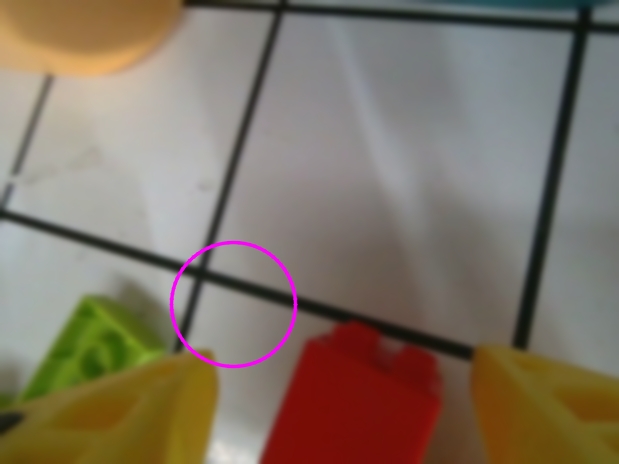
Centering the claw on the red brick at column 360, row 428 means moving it 0.4 cm right and 0.5 cm down.
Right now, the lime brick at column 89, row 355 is 9.0 cm from the gripper tips.
